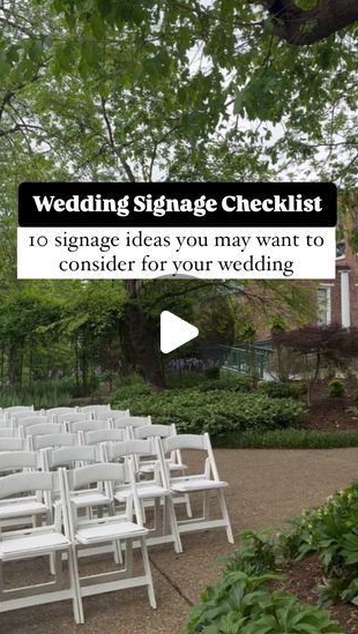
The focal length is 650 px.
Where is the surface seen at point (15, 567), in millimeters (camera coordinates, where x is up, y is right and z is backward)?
(-1992, -1299, -5151)

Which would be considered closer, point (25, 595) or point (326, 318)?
point (25, 595)

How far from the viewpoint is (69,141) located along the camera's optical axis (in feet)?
43.3

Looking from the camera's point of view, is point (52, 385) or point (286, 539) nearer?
point (286, 539)

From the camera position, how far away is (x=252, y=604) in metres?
3.17

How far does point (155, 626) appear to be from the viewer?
396 centimetres

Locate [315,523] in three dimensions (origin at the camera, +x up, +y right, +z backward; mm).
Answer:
(-1355, 897, -4260)

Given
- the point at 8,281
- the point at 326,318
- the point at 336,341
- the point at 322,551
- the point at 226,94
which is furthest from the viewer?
the point at 326,318

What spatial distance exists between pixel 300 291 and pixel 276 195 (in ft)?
35.5

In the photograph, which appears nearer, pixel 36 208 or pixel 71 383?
pixel 36 208

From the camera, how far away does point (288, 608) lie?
119 inches

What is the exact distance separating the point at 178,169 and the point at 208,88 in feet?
26.8

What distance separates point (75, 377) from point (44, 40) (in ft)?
46.3

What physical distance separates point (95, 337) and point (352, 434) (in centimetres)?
793

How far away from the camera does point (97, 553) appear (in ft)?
17.2

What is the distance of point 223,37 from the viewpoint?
15.5 feet

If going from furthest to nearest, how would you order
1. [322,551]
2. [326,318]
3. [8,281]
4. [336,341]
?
[326,318] → [8,281] → [336,341] → [322,551]

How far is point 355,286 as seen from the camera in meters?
25.2

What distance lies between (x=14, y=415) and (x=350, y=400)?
8561mm

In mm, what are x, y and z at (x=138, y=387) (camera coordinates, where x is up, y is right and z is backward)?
(-1638, -953, -15159)

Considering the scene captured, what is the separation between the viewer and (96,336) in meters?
17.0

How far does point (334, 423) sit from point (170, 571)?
8.57m

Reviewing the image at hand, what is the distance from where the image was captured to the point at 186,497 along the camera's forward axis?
645 cm
